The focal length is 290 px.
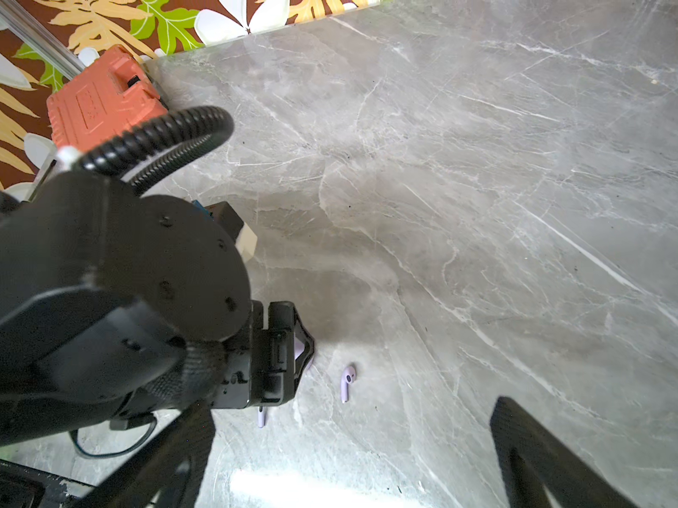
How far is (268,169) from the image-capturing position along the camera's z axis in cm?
43.2

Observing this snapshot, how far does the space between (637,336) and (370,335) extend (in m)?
0.235

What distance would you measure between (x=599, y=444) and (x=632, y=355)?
0.076 meters

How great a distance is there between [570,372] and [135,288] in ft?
1.051

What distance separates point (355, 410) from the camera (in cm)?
28.4

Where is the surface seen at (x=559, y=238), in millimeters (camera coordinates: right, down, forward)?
(226, -15, 285)

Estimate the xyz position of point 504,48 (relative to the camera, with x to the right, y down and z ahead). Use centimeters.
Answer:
(23.2, -26.8, 39.0)

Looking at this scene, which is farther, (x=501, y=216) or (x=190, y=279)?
(x=501, y=216)

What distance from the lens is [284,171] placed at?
0.422 m

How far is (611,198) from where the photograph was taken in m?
0.284

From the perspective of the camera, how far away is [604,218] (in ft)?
0.916

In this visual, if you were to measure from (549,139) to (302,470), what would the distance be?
42.8cm

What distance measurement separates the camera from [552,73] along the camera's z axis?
354 millimetres

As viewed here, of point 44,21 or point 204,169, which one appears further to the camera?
point 44,21

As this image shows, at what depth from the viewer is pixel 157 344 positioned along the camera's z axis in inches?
3.57

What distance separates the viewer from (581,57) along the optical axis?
35.1 cm

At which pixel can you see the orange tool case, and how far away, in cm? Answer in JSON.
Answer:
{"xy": [100, 100], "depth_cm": 52.8}
